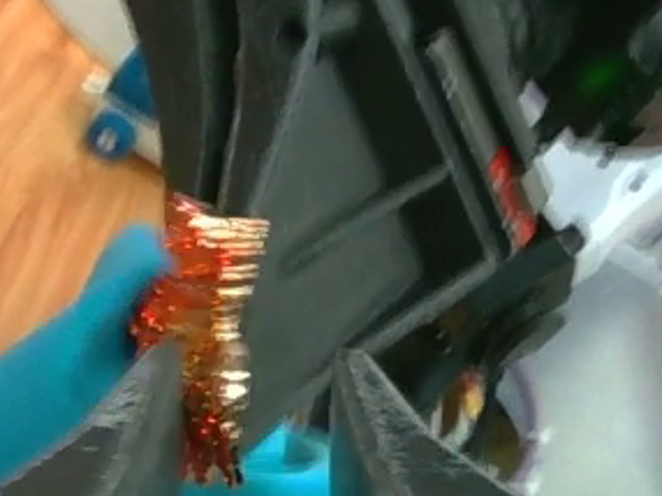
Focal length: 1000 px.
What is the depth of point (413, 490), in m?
0.093
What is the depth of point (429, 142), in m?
0.208
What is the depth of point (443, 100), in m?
0.209
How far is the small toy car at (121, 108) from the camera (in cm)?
55.8
